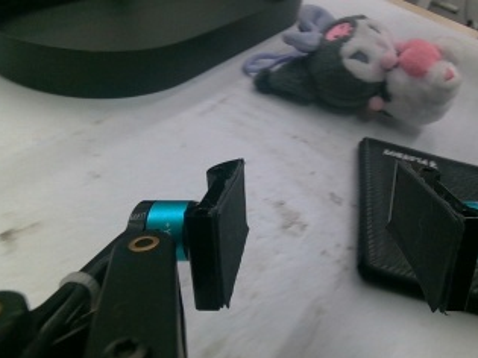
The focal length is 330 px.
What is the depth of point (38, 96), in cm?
18.5
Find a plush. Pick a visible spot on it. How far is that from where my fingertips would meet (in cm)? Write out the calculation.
Where the fingertips would meet: at (319, 200), depth ≈ 11.2 cm
Plush: at (349, 70), depth ≈ 20.4 cm
Ahead = object depth - fingertip depth = 20.4 - 11.2 = 9.2 cm
Right of the fingertips ≈ 2.7 cm
Down from the fingertips ≈ -7.5 cm
Straight-line distance = √(ahead² + right² + down²) = √(9.2² + 2.7² + (-7.5)²) = 12.2 cm
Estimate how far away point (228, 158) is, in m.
0.182
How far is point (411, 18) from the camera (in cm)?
43.8
